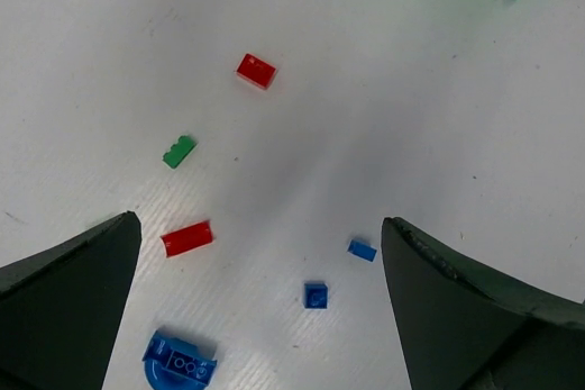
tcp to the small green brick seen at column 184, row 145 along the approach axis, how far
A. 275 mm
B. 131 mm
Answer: B. 131 mm
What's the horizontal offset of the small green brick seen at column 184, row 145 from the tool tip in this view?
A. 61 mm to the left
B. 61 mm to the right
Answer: A. 61 mm to the left
